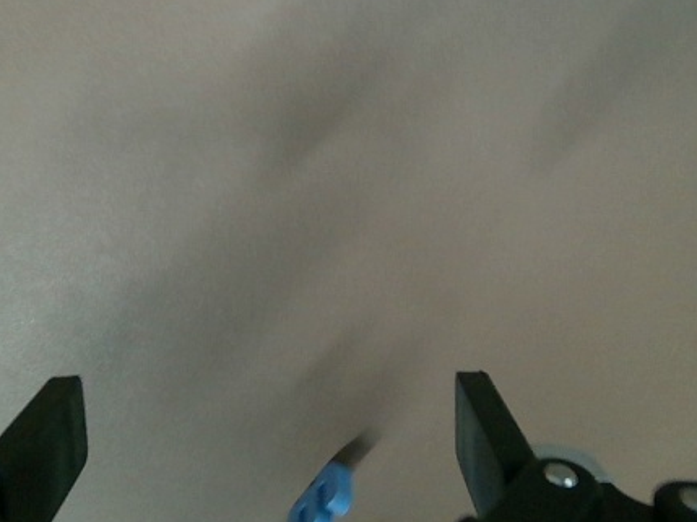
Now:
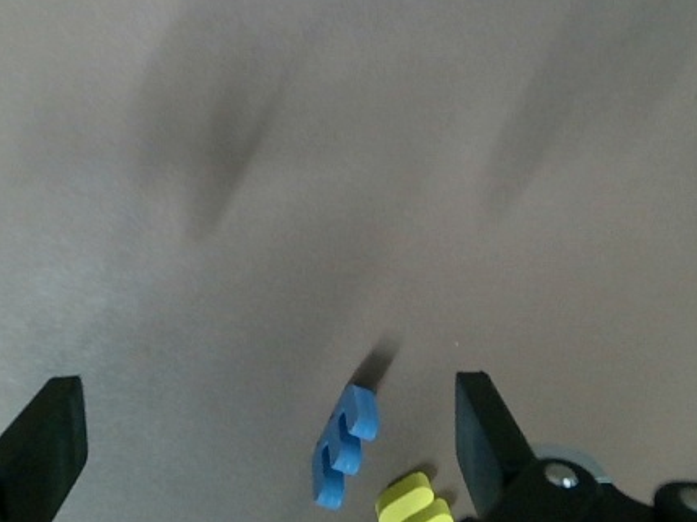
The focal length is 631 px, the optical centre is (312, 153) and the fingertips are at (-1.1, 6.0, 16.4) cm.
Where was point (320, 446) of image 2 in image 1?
[298, 507]
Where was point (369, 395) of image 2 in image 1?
[348, 475]
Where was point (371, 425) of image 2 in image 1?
[345, 501]
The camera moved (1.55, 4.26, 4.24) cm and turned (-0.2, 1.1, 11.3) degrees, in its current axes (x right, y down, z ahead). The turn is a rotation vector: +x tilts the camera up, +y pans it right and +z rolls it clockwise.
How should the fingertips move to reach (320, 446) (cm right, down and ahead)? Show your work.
Same point in image 1: (298, 507)
Lens distortion: small
Corrected for the turn = (298, 507) rotated by (0.2, -1.1, -11.3) degrees = (355, 501)
Parallax in y = 501 − 446 = 55 px
Pixels from centre = 501 − 153 = 348 px
Depth = (focal length × move down − pixels from centre × move ahead) ÷ parallax = (631 × 4.26 − 348 × 4.24) ÷ 55 = (2688.06 − 1475.52) ÷ 55 = 1212.54 ÷ 55 = 22.0 cm
Right of the camera = (x − centre x) × depth ÷ focal length = (320 − 312) × 22.0 ÷ 631 = 0.3 cm
Down from the camera = (y − centre y) × depth ÷ focal length = (446 − 153) × 22.0 ÷ 631 = 10.2 cm
From the fingertips = (right, down, depth) − fingertips = (0.3, 10.2, 22.0) − (-1.1, 6.0, 16.4) = (1.4, 4.2, 5.6) cm
Between the fingers? no
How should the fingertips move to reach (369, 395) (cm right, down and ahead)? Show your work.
Same point in image 1: (348, 475)
Lens distortion: small
Corrected for the turn = (348, 475) rotated by (0.2, -1.1, -11.3) degrees = (398, 460)
Parallax in y = 460 − 395 = 65 px
Pixels from centre = 460 − 153 = 307 px
Depth = (focal length × move down − pixels from centre × move ahead) ÷ parallax = (631 × 4.26 − 307 × 4.24) ÷ 65 = (2688.06 − 1301.68) ÷ 65 = 1386.38 ÷ 65 = 21.3 cm
Right of the camera = (x − centre x) × depth ÷ focal length = (369 − 312) × 21.3 ÷ 631 = 1.9 cm
Down from the camera = (y − centre y) × depth ÷ focal length = (395 − 153) × 21.3 ÷ 631 = 8.2 cm
From the fingertips = (right, down, depth) − fingertips = (1.9, 8.2, 21.3) − (-1.1, 6.0, 16.4) = (3.0, 2.2, 4.9) cm
Between the fingers? no
